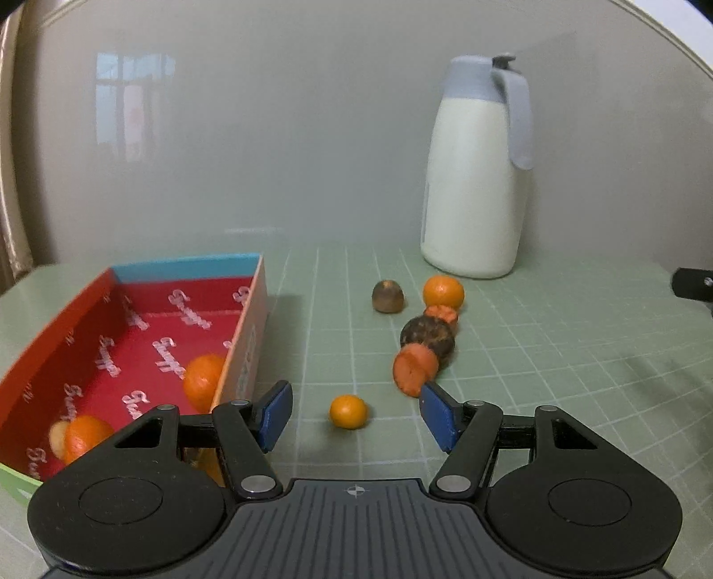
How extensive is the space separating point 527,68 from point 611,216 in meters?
0.312

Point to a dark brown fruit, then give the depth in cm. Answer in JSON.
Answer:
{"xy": [428, 336], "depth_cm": 24.5}

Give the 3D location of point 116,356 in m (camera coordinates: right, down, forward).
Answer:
(-0.213, 0.044, 0.238)

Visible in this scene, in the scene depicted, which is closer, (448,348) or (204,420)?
(204,420)

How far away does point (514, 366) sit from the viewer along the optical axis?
0.248 metres

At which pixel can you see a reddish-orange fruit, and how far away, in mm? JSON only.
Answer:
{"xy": [414, 368], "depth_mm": 216}

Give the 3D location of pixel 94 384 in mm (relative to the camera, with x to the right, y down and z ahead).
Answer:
(-214, 63, 205)

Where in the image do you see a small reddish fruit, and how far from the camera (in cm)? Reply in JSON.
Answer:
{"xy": [442, 314], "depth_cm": 27.5}

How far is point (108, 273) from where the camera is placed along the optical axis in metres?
0.265

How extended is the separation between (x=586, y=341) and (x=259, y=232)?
461 mm

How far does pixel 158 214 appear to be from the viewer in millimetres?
465

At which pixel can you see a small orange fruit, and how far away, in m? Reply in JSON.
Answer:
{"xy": [348, 411], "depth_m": 0.191}

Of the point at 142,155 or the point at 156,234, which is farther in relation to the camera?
the point at 156,234

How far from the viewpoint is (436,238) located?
0.389 m

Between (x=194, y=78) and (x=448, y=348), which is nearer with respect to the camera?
(x=448, y=348)

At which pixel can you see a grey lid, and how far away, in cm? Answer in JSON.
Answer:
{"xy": [471, 79], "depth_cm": 28.6}

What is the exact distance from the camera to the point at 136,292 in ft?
0.938

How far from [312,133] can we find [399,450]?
1.364 ft

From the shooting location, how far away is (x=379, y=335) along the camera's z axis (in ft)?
0.939

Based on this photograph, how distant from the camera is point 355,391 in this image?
0.228 metres

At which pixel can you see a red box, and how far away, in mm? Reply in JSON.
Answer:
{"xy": [103, 307], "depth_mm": 253}

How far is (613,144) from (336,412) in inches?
24.63

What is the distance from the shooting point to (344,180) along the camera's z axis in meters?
0.456
